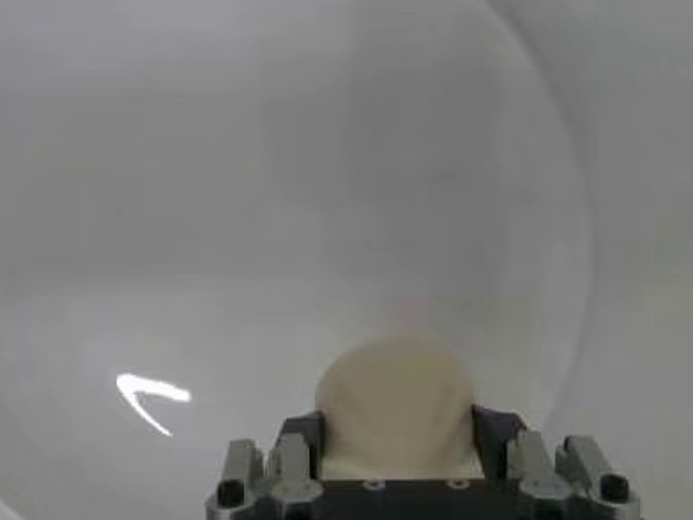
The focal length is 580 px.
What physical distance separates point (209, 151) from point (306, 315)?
9.0cm

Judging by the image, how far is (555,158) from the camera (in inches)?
11.41

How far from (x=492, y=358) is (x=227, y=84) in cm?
18.8

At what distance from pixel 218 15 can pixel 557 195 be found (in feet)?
0.600

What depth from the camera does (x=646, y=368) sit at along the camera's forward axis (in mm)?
320

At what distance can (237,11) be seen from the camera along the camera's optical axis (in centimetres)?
26.9

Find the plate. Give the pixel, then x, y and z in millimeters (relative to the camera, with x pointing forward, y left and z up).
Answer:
(230, 221), at (282, 55, 18)

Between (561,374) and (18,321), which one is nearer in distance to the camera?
(18,321)

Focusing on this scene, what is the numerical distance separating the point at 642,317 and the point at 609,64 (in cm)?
13.9

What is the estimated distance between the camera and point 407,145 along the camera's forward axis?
0.288 m

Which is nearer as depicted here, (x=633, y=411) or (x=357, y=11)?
(x=357, y=11)

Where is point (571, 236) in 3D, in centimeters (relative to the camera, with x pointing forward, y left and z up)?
(29.8, -11.7, 1.2)

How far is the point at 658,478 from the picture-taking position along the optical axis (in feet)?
1.072

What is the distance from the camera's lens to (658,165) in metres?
0.312

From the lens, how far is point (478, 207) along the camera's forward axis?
0.963 feet

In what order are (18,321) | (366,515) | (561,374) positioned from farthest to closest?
(561,374)
(18,321)
(366,515)

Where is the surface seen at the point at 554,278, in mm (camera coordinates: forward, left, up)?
(301, -109, -10)

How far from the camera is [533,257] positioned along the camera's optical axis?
29.8 centimetres
